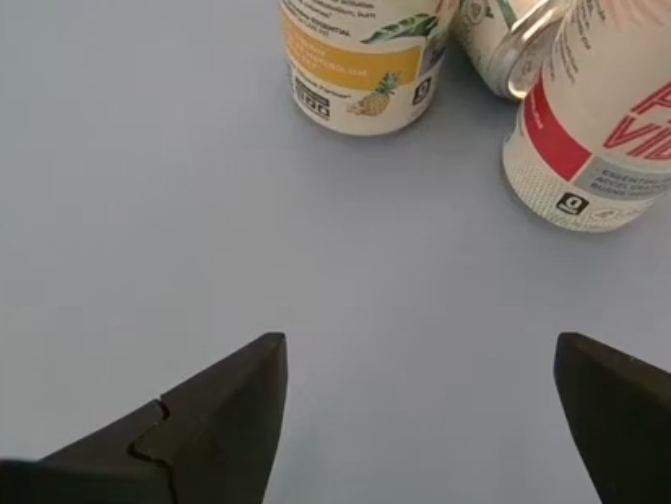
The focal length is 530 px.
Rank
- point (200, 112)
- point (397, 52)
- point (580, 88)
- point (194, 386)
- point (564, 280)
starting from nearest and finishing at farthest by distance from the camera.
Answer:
point (194, 386) → point (580, 88) → point (397, 52) → point (564, 280) → point (200, 112)

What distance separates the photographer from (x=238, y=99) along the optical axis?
0.210 meters

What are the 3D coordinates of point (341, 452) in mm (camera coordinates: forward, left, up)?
(163, -2, -63)

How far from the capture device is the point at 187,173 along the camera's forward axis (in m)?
0.199

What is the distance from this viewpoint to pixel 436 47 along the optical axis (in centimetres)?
16.2

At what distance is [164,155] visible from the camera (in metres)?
0.202

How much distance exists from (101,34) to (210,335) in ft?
0.442

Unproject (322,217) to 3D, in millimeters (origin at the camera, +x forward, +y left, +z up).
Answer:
(192, 4, 13)

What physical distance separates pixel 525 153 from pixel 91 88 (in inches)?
6.54

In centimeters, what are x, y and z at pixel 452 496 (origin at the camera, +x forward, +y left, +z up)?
(15.8, -3.6, -7.5)

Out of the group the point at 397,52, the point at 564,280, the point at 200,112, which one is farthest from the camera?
the point at 200,112

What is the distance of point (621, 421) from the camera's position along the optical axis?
7.9cm

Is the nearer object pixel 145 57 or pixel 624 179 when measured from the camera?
pixel 624 179

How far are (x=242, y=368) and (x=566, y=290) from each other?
13.4 centimetres

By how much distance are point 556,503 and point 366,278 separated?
94 millimetres

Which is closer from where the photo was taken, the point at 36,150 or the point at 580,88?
the point at 580,88

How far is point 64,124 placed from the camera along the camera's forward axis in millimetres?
207

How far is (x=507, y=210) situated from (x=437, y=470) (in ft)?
0.312

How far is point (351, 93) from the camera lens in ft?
0.573

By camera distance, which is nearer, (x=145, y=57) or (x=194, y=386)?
(x=194, y=386)

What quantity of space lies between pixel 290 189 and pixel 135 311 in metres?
0.068

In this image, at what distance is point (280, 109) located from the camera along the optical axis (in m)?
0.208

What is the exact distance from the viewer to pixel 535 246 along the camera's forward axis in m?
0.186
